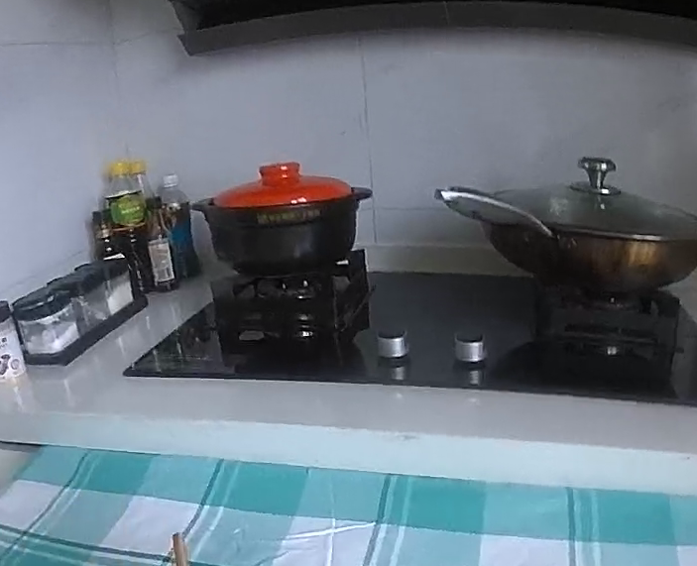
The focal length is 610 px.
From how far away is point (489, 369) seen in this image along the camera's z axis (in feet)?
2.193

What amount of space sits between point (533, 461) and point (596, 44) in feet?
2.464

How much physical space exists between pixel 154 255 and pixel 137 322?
0.624 ft

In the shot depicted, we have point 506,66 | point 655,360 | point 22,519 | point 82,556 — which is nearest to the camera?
point 82,556

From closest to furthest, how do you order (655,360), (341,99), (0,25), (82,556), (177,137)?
(82,556) → (655,360) → (0,25) → (341,99) → (177,137)

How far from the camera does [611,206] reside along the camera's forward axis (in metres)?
0.705

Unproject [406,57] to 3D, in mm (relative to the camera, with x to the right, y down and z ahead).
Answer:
(99, -401, 1016)

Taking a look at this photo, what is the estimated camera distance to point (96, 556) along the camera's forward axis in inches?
18.93

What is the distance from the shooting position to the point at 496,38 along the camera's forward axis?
97.0 cm

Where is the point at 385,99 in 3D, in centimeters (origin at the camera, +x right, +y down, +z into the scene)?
(6.5, -32.9, 104.6)

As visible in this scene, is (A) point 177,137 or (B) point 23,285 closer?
(B) point 23,285

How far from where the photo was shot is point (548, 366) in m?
0.669

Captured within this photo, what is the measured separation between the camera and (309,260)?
32.56 inches

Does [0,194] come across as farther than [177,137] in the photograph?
No

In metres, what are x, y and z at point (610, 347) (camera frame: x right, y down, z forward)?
(0.322, 0.064, 0.704)

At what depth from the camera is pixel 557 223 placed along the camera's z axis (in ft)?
2.141

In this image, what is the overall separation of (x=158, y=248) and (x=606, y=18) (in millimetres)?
859

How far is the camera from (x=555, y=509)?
500 mm

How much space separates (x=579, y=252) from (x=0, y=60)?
0.868m

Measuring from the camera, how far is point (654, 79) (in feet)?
3.011

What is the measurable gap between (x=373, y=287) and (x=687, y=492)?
0.591 m

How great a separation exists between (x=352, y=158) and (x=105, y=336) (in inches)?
20.55

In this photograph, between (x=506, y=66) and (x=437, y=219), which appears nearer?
(x=506, y=66)
